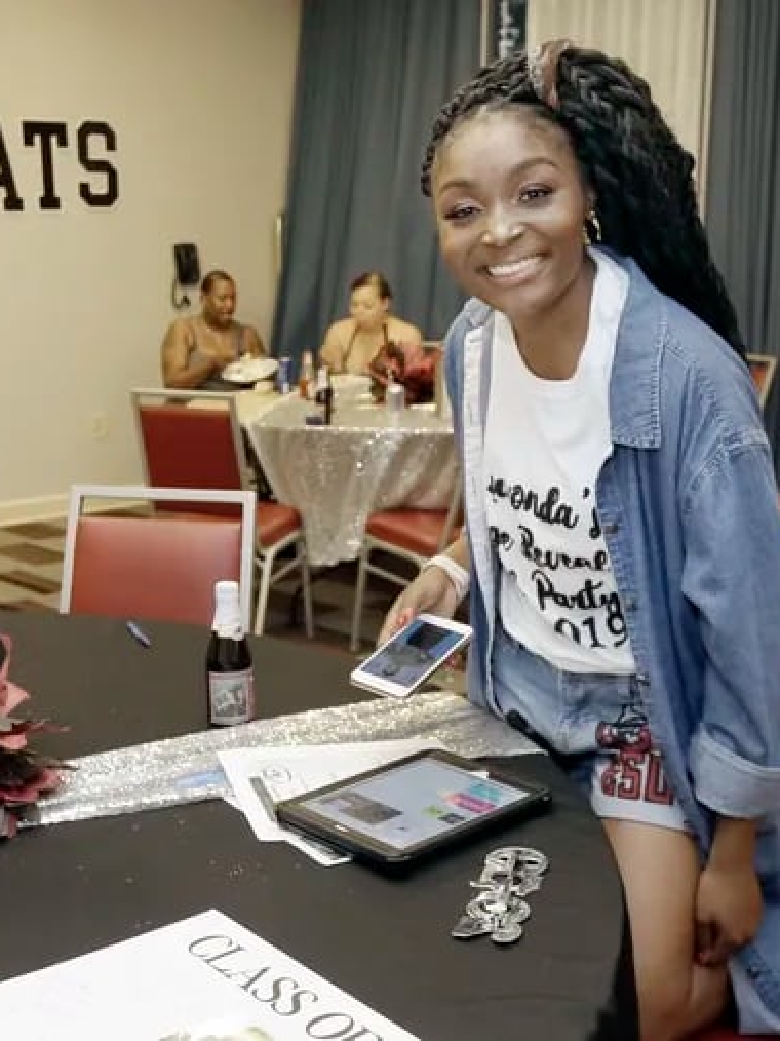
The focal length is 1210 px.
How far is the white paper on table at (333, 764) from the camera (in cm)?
127.2
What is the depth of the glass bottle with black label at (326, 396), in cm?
409.8
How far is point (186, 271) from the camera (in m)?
6.316
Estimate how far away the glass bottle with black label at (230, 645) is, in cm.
138.0
